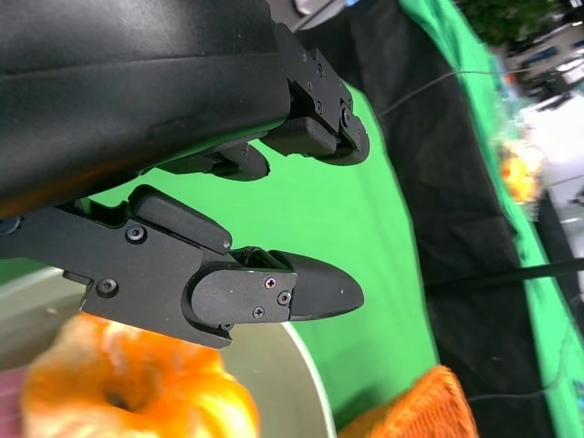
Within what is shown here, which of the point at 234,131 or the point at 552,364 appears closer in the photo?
the point at 234,131

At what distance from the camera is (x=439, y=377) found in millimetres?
342

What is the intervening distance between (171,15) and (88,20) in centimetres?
1.6

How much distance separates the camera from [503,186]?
0.781 meters

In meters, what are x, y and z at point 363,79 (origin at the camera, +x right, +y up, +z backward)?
(0.162, 0.348, -0.881)

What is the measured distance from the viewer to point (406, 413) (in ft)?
0.937

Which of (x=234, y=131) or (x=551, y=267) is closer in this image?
(x=234, y=131)

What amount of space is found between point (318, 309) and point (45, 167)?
10.2cm

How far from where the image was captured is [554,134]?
5.006 ft

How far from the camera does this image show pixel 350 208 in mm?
452

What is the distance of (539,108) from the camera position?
1.566 metres

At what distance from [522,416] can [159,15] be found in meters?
0.910

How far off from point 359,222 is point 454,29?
66.3cm

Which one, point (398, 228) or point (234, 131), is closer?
point (234, 131)

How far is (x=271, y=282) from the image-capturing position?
0.123 meters

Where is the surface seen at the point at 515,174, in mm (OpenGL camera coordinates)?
(490, 102, -797)

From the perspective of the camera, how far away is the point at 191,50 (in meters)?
0.074

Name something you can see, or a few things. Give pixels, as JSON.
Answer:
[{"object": "bowl", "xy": [292, 374]}]
